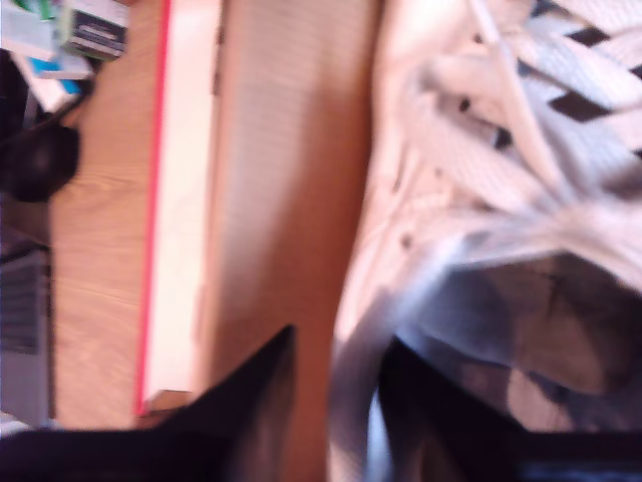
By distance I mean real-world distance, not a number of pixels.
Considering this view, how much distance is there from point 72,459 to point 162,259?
0.28 meters

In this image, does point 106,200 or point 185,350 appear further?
point 106,200

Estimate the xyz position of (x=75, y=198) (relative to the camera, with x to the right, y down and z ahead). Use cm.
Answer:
(-29.8, -5.1, 54.6)

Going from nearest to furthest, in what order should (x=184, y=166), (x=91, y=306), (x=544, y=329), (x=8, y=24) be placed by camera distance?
(x=544, y=329) < (x=184, y=166) < (x=8, y=24) < (x=91, y=306)

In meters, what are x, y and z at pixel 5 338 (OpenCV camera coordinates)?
(-0.468, 0.143, 0.667)

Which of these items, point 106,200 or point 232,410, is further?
point 106,200

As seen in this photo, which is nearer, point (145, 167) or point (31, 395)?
point (145, 167)

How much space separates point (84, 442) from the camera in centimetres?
5.6

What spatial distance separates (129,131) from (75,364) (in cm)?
27.1

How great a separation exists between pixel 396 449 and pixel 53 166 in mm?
538

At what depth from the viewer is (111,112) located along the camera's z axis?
49.6 cm

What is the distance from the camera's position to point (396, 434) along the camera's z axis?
0.343ft

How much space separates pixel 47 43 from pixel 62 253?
24.5 centimetres

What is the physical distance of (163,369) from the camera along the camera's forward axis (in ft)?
1.08

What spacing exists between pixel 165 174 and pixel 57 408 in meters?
0.40

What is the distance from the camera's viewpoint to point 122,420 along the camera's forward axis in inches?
17.10

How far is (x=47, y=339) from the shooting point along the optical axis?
0.56 m

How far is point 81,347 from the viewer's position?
511 mm

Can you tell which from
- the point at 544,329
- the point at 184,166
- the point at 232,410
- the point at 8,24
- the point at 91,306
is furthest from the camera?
the point at 91,306

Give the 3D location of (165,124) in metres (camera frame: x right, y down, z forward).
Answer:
(-0.111, -0.080, 0.313)

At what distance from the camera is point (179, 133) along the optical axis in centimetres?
31.6

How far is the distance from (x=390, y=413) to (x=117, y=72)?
500mm

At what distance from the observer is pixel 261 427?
0.299 ft
